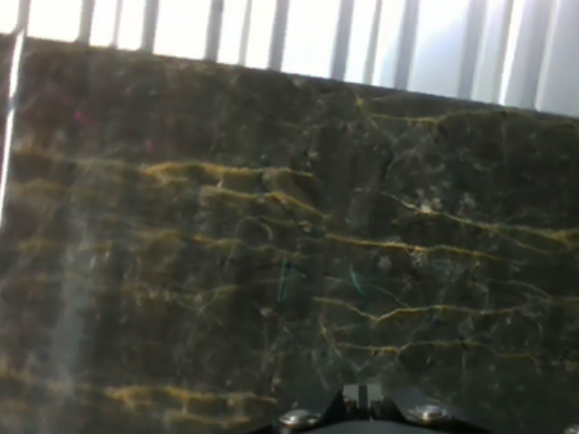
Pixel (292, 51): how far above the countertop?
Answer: 0.0 centimetres
